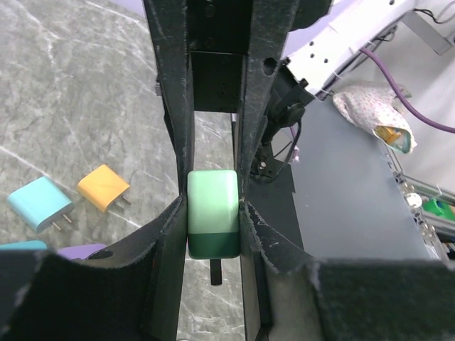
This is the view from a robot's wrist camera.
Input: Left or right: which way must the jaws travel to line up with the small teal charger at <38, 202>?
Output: left
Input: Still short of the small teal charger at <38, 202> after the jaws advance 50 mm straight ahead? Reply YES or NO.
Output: YES.
